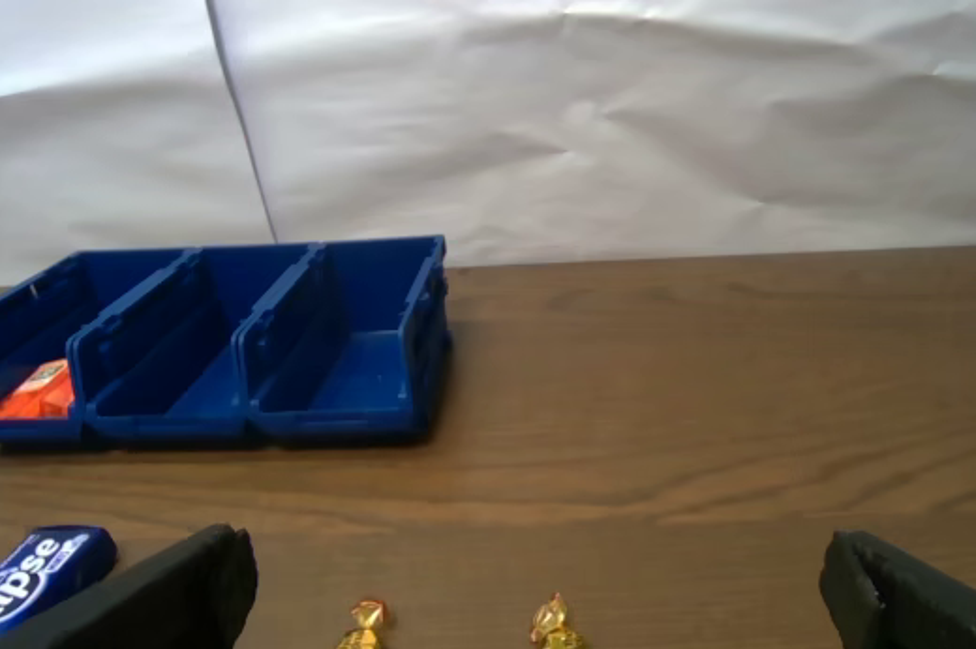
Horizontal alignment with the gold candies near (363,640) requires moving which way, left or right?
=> left
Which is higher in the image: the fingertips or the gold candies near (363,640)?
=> the fingertips
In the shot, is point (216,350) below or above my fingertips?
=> above
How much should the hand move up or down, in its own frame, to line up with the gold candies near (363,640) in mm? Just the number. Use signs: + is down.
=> +151
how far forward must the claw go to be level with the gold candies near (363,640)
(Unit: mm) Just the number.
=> 87
